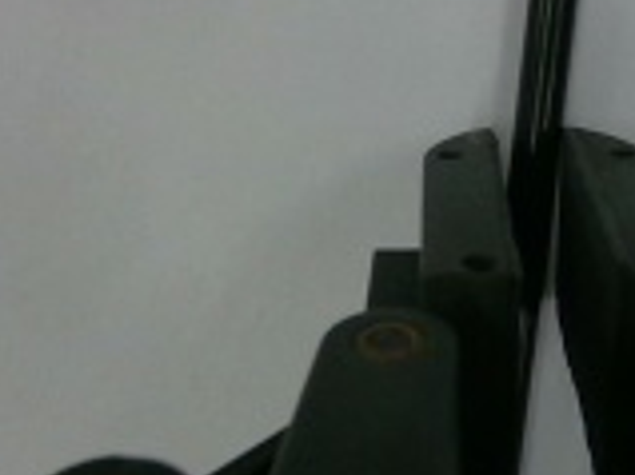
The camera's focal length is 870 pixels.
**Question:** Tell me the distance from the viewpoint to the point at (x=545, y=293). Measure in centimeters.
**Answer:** 9.8

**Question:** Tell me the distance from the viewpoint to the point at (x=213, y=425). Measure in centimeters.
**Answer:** 12.5

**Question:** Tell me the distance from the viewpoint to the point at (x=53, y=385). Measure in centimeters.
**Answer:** 12.8

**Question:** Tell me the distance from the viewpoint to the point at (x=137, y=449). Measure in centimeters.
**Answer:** 12.8

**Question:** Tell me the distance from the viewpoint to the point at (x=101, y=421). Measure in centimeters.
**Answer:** 12.8

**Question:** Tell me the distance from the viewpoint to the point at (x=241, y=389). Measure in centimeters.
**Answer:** 12.3

